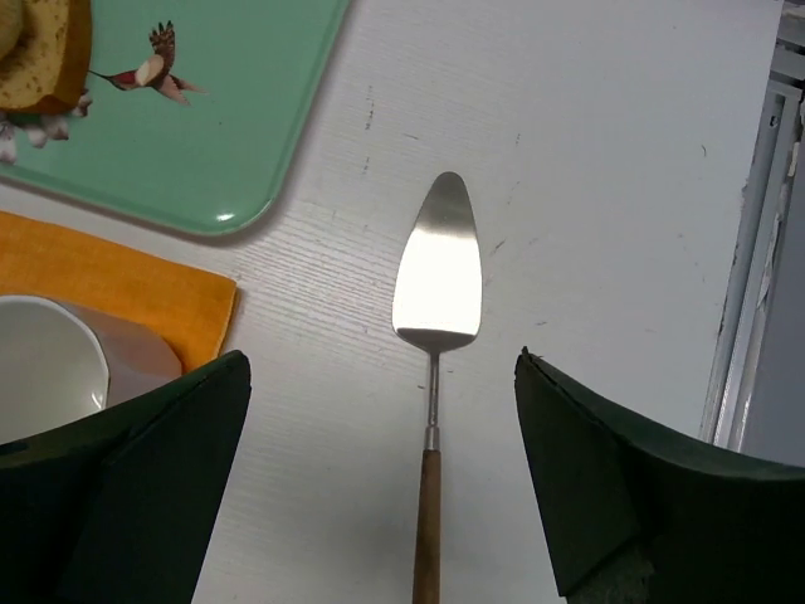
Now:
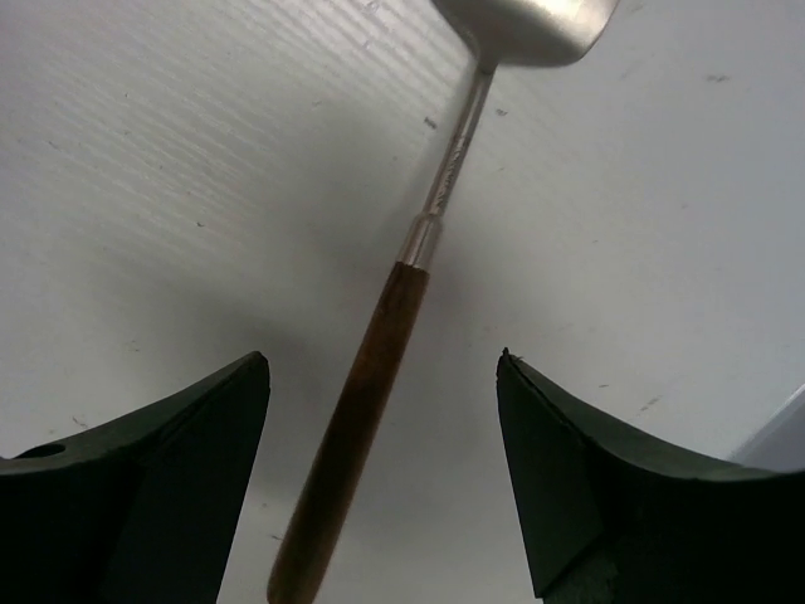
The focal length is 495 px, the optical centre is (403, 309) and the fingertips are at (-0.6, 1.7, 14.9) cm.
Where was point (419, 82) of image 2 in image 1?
[409, 372]
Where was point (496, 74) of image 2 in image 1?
[440, 357]
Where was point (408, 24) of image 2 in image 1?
[397, 352]
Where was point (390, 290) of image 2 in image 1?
[424, 463]
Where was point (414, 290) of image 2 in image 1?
[436, 463]
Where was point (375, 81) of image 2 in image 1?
[391, 378]
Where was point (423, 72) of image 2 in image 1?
[410, 367]
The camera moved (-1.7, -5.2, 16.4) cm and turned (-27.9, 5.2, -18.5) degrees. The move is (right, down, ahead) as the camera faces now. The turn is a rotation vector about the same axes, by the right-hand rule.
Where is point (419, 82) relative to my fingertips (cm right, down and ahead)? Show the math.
Same point in image 1: (409, 372)
Lens distortion: small, but there's too little parallax to triangulate reliably
Estimated depth ≈ 14.7 cm
Right of the camera = (x - centre x) × depth / focal length = (419 - 403) × 14.7 / 495 = 0.5 cm
Down from the camera = (y - centre y) × depth / focal length = (82 - 309) × 14.7 / 495 = -6.7 cm
From the fingertips = (right, down, depth) - fingertips = (0.5, -6.7, 14.7) - (-0.6, 1.7, 14.9) = (1.1, -8.4, -0.2) cm
Between the fingers? no
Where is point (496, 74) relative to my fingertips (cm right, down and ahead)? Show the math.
Same point in image 1: (440, 357)
Lens distortion: small
With the camera's turn undone = (440, 357) rotated by (27.9, -5.2, 18.5) degrees = (419, 113)
Disparity in x = 419 - 496 = -77 px
Pixels from centre = 419 - 403 = 16 px
Depth = (focal length × move right - pixels from centre × move ahead) / disparity = (495 × (-1.7) - 16 × 16.4) / (-77) = (-841.5 - 262.4) / (-77) = -1103.9 / (-77) = 14.3 cm
Right of the camera = (x - centre x) × depth / focal length = (496 - 403) × 14.3 / 495 = 2.7 cm
Down from the camera = (y - centre y) × depth / focal length = (74 - 309) × 14.3 / 495 = -6.8 cm
From the fingertips = (right, down, depth) - fingertips = (2.7, -6.8, 14.3) - (-0.6, 1.7, 14.9) = (3.3, -8.5, -0.6) cm
Between the fingers? no
